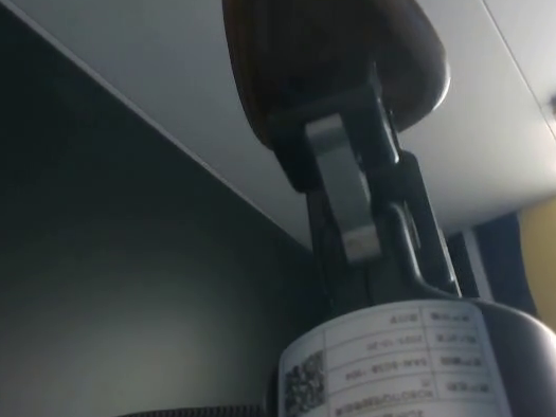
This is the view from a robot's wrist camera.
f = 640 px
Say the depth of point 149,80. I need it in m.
About 1.507 m from the camera.
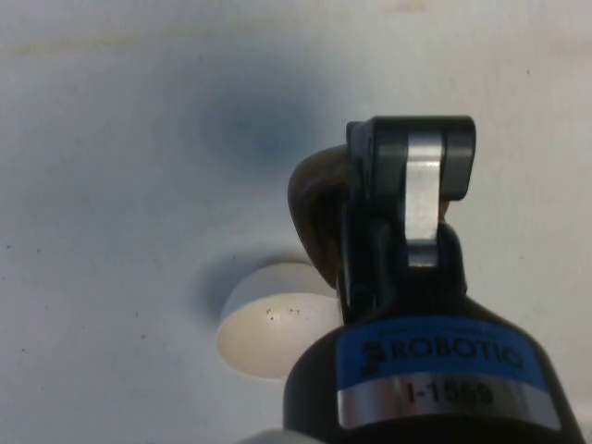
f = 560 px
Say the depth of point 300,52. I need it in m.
About 0.332 m from the camera.
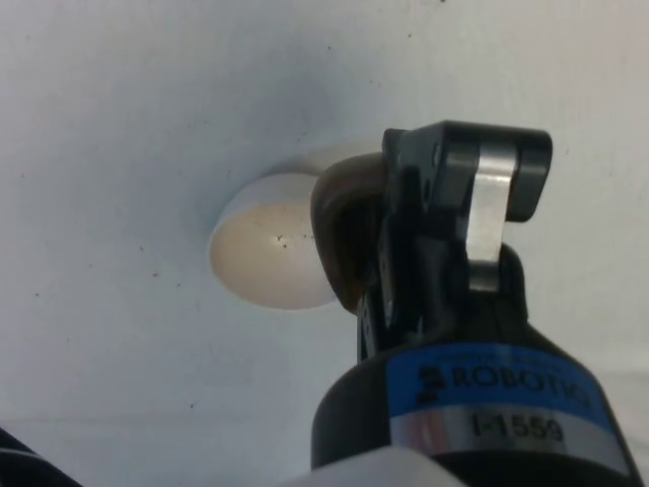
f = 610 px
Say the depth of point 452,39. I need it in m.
About 0.379 m from the camera.
